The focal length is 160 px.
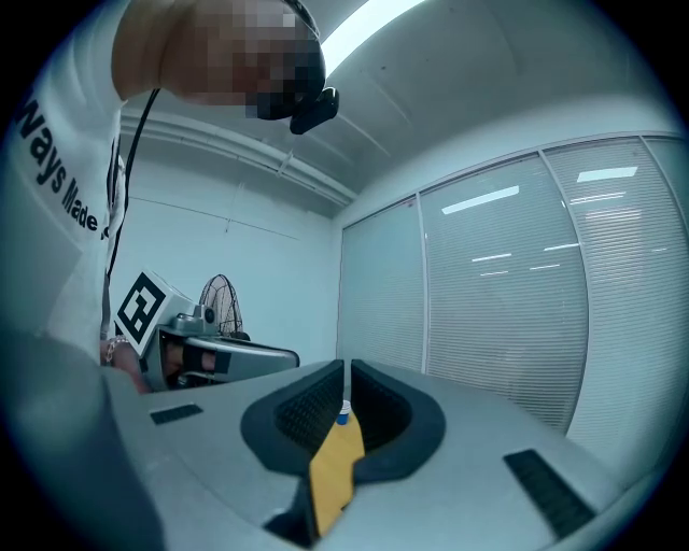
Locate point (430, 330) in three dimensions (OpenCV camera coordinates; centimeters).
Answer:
(63.2, 39.7, 113.2)

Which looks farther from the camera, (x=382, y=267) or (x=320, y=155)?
(x=320, y=155)

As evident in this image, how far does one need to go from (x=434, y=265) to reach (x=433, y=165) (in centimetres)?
100.1

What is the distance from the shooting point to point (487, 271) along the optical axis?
891 mm

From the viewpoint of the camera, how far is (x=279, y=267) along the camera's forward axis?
5.943 ft

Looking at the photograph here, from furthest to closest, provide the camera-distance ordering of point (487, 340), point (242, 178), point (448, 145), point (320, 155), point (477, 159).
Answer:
1. point (320, 155)
2. point (242, 178)
3. point (448, 145)
4. point (477, 159)
5. point (487, 340)

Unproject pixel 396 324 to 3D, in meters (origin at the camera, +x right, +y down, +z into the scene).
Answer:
(0.433, 0.398, 1.360)

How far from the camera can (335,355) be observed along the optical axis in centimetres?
190.0

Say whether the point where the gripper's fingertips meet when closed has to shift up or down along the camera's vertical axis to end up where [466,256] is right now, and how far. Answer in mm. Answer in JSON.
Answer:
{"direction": "up", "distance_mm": 213}

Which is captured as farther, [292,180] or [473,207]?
[292,180]

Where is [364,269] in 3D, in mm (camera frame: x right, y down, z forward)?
(189, -102, 1765)

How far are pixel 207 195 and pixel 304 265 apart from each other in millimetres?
1421

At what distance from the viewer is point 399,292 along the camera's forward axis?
1.39 meters

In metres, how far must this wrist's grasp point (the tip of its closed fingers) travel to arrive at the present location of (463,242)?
1.31

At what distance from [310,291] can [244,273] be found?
2.606 ft

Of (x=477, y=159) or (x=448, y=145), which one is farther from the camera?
(x=448, y=145)

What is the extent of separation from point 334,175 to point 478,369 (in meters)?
2.81

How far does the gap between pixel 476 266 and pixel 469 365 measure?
67.7cm

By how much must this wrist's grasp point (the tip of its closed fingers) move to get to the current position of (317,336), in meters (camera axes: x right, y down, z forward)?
(-0.367, 0.663, 1.840)

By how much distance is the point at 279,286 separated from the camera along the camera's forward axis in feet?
5.82

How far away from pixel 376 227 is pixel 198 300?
1982 millimetres

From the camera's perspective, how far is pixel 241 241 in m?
1.58

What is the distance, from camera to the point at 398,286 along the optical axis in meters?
1.41

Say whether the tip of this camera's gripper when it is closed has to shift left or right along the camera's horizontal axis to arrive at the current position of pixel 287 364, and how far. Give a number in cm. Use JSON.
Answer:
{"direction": "left", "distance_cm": 4.7}

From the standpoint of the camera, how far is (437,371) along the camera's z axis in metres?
1.02

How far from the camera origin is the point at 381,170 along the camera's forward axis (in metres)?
1.79

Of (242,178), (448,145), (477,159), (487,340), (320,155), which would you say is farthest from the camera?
(320,155)
